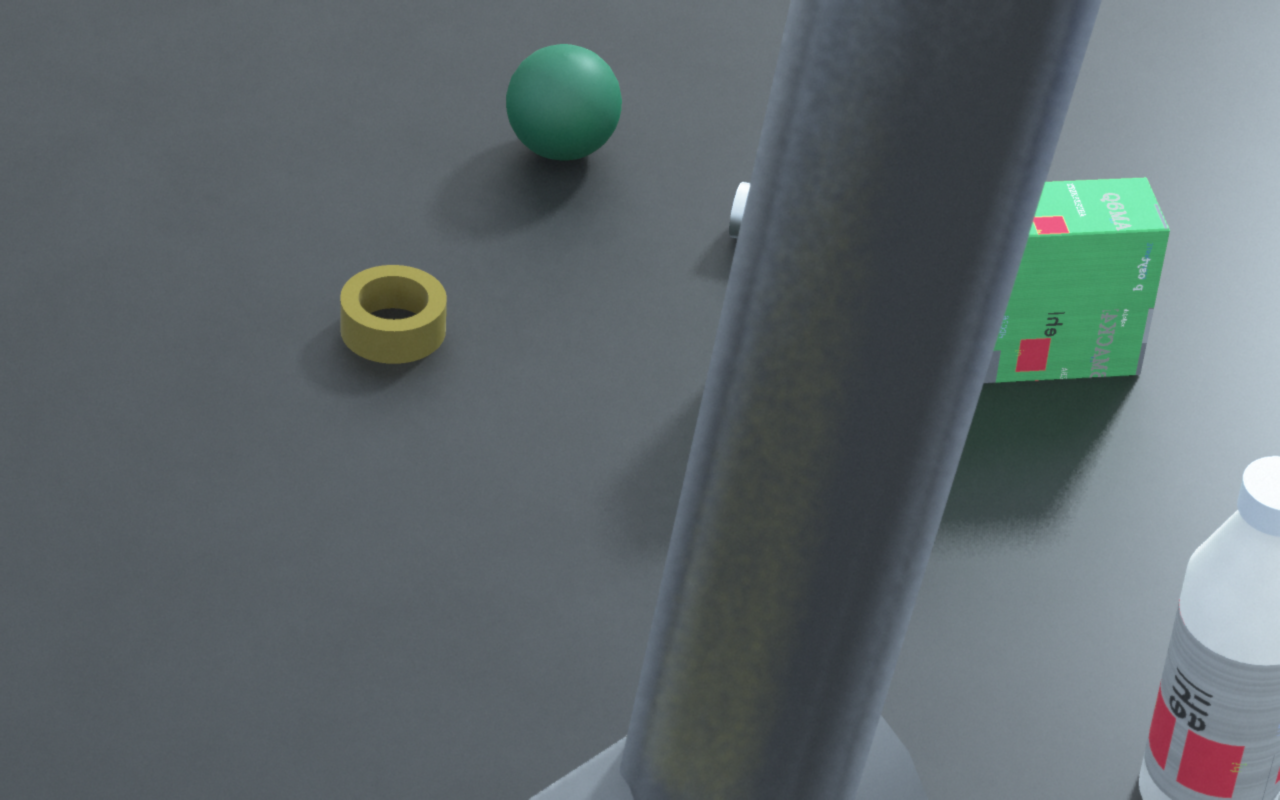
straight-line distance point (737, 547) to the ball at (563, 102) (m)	0.6
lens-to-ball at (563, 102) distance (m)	1.6
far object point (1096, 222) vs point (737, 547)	point (1096, 222)
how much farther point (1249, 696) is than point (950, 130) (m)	0.4
